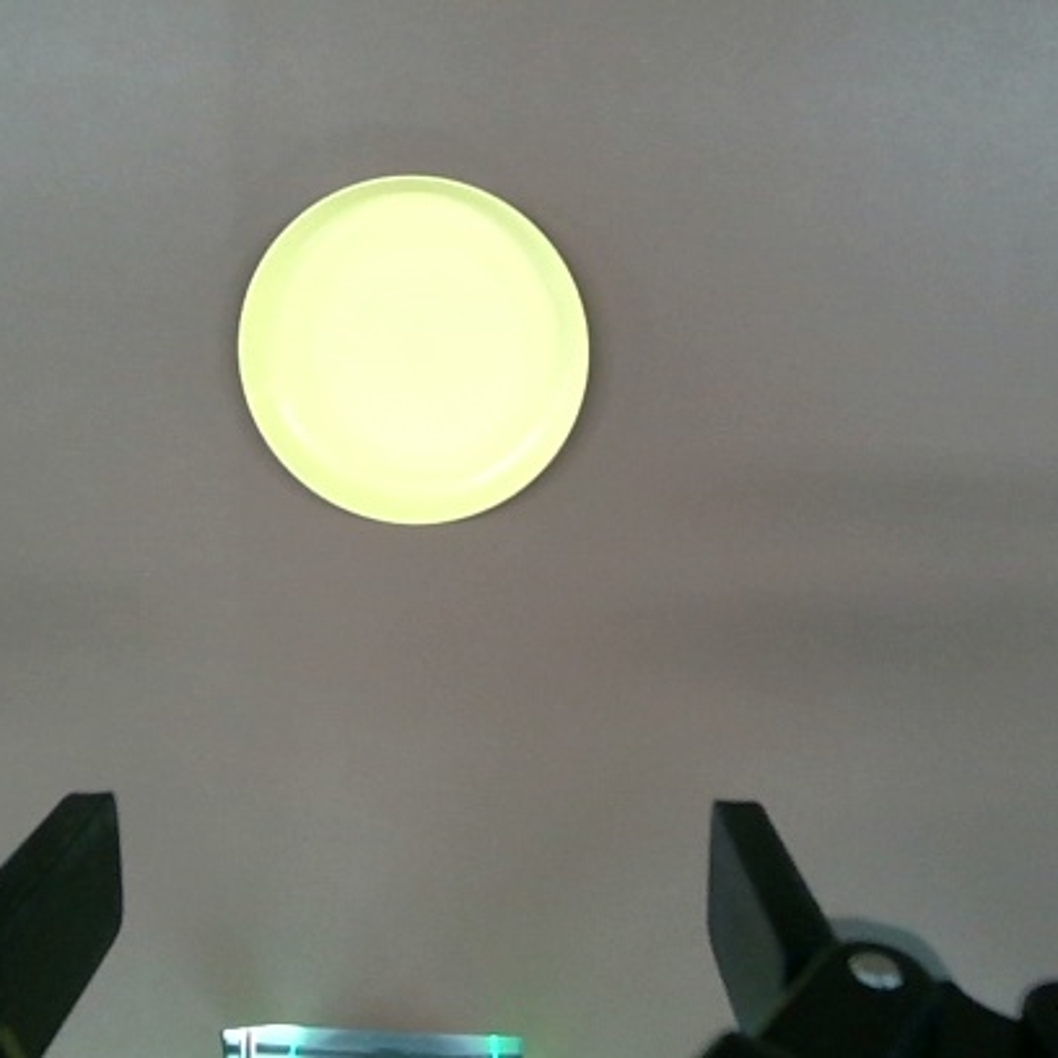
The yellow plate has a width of 7.3 inches.
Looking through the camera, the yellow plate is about 21.4 inches away.
